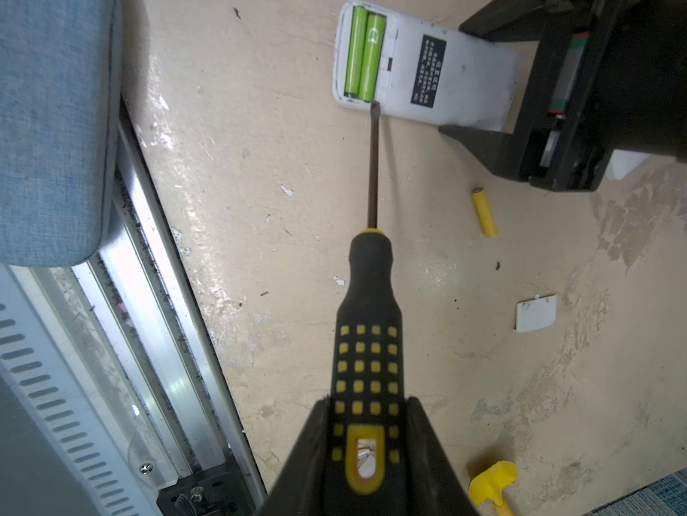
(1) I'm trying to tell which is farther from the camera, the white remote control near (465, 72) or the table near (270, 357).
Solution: the table
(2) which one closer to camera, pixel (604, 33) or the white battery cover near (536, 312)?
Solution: pixel (604, 33)
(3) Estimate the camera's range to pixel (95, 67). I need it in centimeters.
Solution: 15.3 cm
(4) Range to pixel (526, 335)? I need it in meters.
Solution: 0.309 m
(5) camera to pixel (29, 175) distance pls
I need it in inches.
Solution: 6.2 in
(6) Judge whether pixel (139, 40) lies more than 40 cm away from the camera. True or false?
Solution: false
